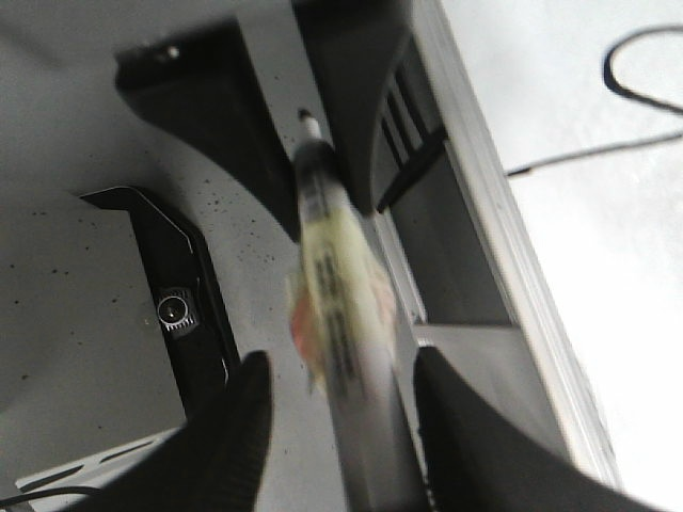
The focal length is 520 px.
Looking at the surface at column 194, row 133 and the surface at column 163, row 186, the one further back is the surface at column 163, row 186.
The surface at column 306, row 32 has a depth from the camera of 10.0 cm.
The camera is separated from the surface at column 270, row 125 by 13.5 cm.
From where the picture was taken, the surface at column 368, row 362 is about 10.2 cm away.
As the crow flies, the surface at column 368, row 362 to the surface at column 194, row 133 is 6.2 cm.
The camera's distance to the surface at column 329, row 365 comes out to 10.5 cm.
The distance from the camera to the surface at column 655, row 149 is 22.3 cm.
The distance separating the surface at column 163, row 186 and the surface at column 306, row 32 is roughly 107.7 cm.
